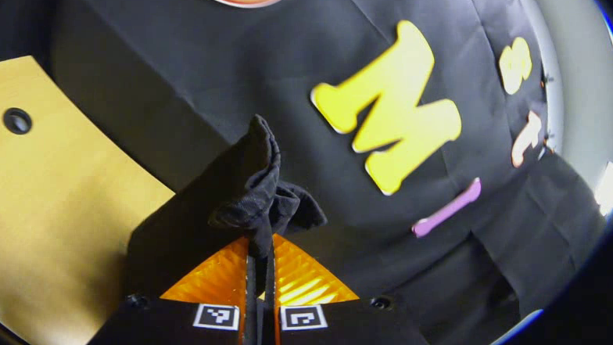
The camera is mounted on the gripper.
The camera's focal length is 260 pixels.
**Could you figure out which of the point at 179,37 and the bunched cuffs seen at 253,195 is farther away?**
The point at 179,37.

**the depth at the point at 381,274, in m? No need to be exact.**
Roughly 0.86 m.

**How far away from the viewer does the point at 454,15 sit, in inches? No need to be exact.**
Roughly 15 in.

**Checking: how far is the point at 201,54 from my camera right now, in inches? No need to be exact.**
Roughly 12 in.

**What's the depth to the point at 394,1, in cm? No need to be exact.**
Roughly 35 cm.

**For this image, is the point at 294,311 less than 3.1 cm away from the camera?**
No.

